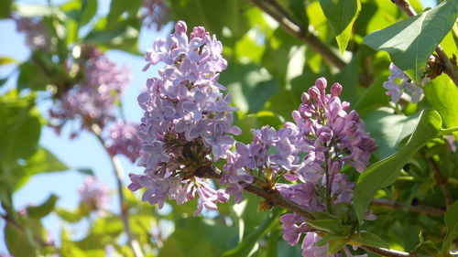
How far from the camera would you say the green leaf seen at (395, 162) is?
a) 13 inches b) 28 inches
b
How far apart are the thin twig seen at (295, 208) and the green leaf seen at (395, 162) in real space, point to point?
a) 3 inches b) 2 inches
a
